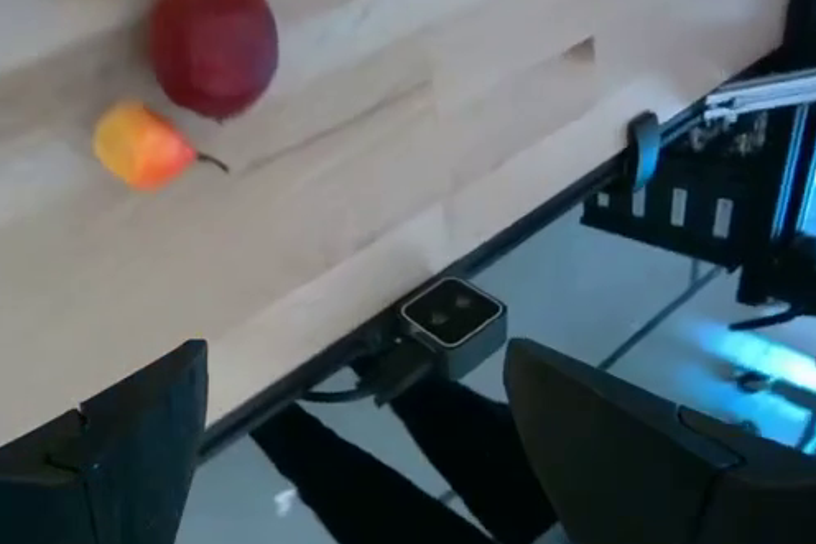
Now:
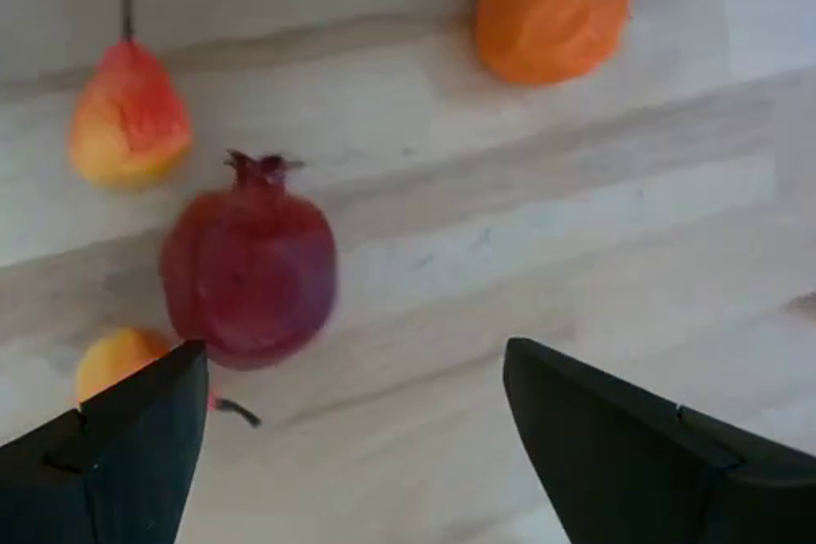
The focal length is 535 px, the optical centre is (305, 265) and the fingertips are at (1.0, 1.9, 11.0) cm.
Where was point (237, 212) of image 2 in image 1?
out of view
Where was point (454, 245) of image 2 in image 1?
[344, 23]
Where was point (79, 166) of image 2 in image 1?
out of view
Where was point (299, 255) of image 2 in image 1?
[253, 26]
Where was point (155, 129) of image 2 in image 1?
out of view
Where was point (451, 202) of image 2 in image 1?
out of view
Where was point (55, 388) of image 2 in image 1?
[75, 164]
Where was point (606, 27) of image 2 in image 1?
out of view
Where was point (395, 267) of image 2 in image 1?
[305, 42]
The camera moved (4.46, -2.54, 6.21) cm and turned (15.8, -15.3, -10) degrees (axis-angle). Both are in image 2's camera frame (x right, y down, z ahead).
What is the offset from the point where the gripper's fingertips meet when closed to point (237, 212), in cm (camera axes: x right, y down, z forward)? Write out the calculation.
In image 1: out of view, so can't triangulate
Estimated depth ≈ 13.2 cm
Right of the camera = (x − centre x) × depth ÷ focal length = (237 − 305) × 13.2 ÷ 535 = -1.7 cm
Down from the camera = (y − centre y) × depth ÷ focal length = (212 − 265) × 13.2 ÷ 535 = -1.3 cm
From the fingertips = (right, down, depth) − fingertips = (-1.7, -1.3, 13.2) − (1.0, 1.9, 11.0) = (-2.7, -3.2, 2.2) cm
Would closing now pinch that exact spot? no
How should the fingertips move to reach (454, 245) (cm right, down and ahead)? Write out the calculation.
In image 1: (344, 23)
Lens distortion: small
Corrected for the turn = (344, 23) rotated by (-15.8, 15.3, 10) degrees = (514, 198)
Parallax in x = 514 − 454 = 60 px
Pixels from centre = 514 − 305 = 209 px
Depth = (focal length × move right − pixels from centre × move ahead) ÷ parallax = (535 × 4.46 − 209 × 6.21) ÷ 60 = (2386.1 − 1297.89) ÷ 60 = 1088.21 ÷ 60 = 18.1 cm
Right of the camera = (x − centre x) × depth ÷ focal length = (454 − 305) × 18.1 ÷ 535 = 5.0 cm
Down from the camera = (y − centre y) × depth ÷ focal length = (245 − 265) × 18.1 ÷ 535 = -0.7 cm
From the fingertips = (right, down, depth) − fingertips = (5.0, -0.7, 18.1) − (1.0, 1.9, 11.0) = (4.0, -2.6, 7.1) cm
Would closing now pinch that exact spot? no
